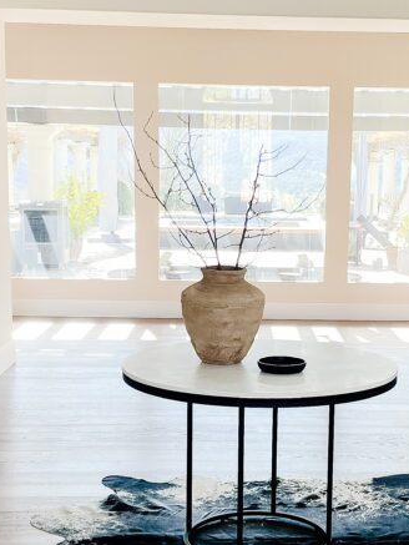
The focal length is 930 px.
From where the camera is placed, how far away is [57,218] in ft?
29.9

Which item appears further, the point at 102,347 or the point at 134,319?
the point at 134,319

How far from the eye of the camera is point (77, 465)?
4.40 meters

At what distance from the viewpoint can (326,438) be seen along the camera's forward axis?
16.2 feet

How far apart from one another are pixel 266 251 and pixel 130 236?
1312 millimetres

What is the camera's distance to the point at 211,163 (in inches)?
354

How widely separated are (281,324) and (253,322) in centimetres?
528

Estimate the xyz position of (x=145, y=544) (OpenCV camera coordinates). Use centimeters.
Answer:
(-22, 100, 341)

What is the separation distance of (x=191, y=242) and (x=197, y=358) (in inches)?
227

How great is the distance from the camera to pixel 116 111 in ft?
29.0

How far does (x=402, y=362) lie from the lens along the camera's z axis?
6853mm

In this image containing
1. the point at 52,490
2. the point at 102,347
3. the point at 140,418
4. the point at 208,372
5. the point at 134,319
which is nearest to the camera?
the point at 208,372

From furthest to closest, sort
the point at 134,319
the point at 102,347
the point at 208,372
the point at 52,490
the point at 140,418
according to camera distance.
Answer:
the point at 134,319 > the point at 102,347 > the point at 140,418 > the point at 52,490 > the point at 208,372

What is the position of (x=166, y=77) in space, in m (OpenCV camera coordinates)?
(-0.34, -1.78, 8.75)

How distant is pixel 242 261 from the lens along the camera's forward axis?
29.8 ft

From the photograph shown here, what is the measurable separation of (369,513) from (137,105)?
5.80 metres

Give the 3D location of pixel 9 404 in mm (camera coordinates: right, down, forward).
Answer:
(-1144, 782, 5536)

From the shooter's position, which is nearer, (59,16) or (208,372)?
(208,372)

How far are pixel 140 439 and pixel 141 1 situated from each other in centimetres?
259

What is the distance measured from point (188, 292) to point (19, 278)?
19.9 ft

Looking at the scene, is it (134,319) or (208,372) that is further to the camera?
(134,319)

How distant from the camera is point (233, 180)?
9025 millimetres

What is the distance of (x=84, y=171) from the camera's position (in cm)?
904
